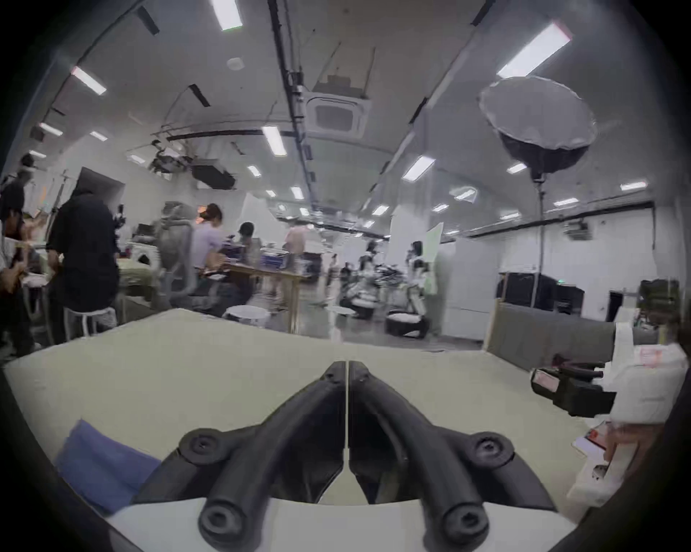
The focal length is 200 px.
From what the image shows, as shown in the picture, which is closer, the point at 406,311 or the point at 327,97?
the point at 327,97

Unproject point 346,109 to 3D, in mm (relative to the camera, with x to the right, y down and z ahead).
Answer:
(-2, -2509, 2403)

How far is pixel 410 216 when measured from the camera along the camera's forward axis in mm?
5987

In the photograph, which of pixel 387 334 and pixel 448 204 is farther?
pixel 448 204

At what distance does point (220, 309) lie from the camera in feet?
5.189

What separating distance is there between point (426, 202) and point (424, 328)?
455.6 centimetres

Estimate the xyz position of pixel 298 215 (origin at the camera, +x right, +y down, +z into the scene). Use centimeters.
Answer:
(-190.5, -249.2, 789.2)

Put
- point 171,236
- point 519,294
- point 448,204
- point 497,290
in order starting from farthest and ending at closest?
point 448,204 > point 497,290 > point 519,294 > point 171,236

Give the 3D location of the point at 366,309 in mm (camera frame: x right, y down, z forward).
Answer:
(385, 616, 3827)

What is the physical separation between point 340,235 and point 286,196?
277.5 centimetres

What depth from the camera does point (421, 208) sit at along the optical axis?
234.69 inches

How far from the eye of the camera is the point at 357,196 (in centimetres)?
816.0

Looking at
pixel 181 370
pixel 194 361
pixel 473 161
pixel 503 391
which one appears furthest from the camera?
pixel 473 161

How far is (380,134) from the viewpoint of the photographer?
487.9cm

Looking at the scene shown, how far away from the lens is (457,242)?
3062mm

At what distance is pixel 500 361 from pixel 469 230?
8.031 m

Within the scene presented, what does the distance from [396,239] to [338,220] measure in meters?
2.935

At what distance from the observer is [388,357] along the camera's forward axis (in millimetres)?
939

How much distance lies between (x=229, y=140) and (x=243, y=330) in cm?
725.4

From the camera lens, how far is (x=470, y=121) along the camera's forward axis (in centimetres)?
339.8

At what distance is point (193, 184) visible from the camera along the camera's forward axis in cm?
535.9

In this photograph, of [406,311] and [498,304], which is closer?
[498,304]

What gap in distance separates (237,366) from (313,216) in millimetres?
7948
